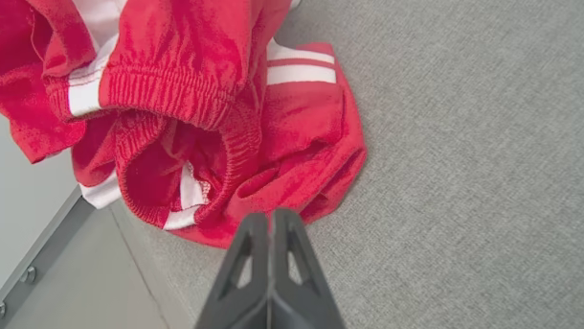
Input: Would the clothing seen at (150, 39) be farther from the viewpoint than the spot at pixel (9, 225)? Answer yes or no.
Output: no
Input: Farther one, the spot at pixel (101, 250) or the spot at pixel (263, 121)?
Output: the spot at pixel (101, 250)
Input: Which one is less deep in the scene, the spot at pixel (309, 4) or the spot at pixel (240, 176)?
Output: the spot at pixel (240, 176)
Input: Judge whether the spot at pixel (462, 31) lies more than 30 centimeters away from the camera. Answer yes or no.
Output: no
Input: distance from the spot at pixel (240, 176) to the spot at pixel (309, 4)?
Output: 11 centimeters
Input: What is the distance between the camera and the spot at pixel (343, 196)?
Output: 21 centimeters
Input: I'm wondering how far the clothing seen at (150, 39) is from the spot at pixel (9, 225).
Output: 80 centimeters
